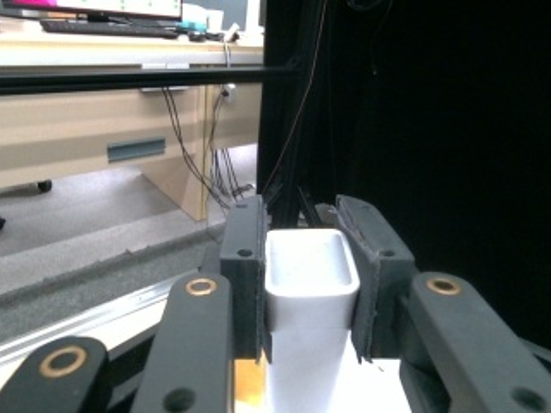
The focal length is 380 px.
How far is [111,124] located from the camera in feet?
4.014

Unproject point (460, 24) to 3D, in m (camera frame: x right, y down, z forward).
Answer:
(0.458, -0.450, 0.936)

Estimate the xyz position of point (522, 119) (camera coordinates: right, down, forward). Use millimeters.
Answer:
(569, -201, 877)

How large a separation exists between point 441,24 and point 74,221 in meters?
1.487

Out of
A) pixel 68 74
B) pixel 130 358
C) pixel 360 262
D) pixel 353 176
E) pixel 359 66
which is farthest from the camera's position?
pixel 353 176

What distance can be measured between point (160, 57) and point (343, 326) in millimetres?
1253

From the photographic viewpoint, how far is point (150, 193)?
1.830 meters

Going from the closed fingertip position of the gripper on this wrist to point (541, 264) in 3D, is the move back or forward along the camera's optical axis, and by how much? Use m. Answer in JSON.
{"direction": "forward", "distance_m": 0.805}

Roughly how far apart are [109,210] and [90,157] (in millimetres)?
461

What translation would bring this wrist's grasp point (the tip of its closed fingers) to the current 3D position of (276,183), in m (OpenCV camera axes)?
(-0.004, -0.094, 1.286)

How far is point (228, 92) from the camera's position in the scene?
4.715 feet

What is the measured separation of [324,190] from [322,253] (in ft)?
4.308

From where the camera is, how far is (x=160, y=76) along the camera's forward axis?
2.995 ft

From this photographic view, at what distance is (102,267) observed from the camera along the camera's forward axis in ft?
4.328

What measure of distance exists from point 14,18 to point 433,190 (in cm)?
149.2

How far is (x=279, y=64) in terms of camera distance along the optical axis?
121.7 centimetres

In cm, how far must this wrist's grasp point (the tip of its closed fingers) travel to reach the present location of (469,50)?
102.2

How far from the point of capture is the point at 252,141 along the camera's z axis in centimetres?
164.2

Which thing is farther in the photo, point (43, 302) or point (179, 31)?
point (179, 31)

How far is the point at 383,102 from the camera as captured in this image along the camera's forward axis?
45.89 inches

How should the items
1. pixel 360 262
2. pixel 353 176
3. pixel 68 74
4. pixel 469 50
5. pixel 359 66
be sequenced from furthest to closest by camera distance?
pixel 353 176, pixel 359 66, pixel 469 50, pixel 68 74, pixel 360 262

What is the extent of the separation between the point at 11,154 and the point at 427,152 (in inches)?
48.09

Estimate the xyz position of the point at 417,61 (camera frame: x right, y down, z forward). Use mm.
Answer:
(394, -404, 1048)

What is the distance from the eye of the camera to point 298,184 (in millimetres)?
1348

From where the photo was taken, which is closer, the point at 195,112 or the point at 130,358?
the point at 130,358

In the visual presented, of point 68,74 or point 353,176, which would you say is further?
point 353,176

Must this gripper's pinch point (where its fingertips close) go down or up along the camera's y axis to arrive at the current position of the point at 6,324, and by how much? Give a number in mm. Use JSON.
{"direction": "down", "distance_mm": 338}
